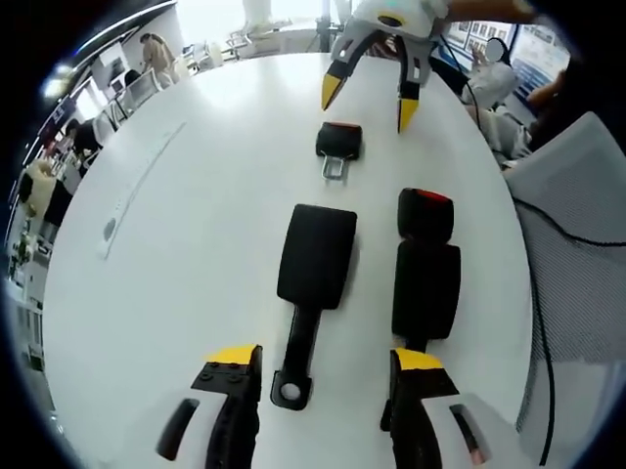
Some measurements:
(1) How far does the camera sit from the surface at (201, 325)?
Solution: Approximately 0.144 metres.
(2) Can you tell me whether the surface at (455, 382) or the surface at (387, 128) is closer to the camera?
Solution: The surface at (455, 382).
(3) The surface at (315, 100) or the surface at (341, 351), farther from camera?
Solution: The surface at (315, 100).
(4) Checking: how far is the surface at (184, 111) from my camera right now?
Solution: Approximately 0.294 metres.
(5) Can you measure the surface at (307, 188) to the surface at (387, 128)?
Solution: Approximately 0.154 metres.
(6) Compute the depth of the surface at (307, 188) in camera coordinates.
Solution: Approximately 0.196 metres.
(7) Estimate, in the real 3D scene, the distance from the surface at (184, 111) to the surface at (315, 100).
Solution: Approximately 0.289 metres.
